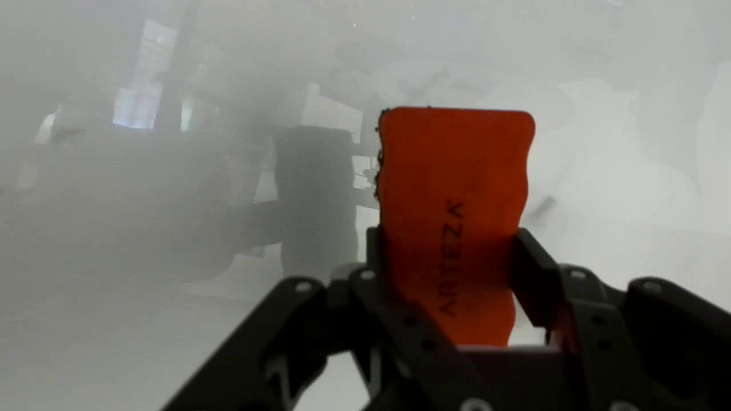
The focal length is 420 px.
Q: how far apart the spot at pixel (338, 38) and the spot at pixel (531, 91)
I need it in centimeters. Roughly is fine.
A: 15 cm
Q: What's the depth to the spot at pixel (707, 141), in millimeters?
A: 395 mm
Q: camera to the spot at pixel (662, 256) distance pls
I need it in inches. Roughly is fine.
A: 15 in
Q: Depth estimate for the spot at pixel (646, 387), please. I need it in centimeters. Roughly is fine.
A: 7 cm
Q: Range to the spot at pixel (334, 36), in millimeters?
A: 228 mm
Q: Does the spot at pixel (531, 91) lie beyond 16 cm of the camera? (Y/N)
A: Y
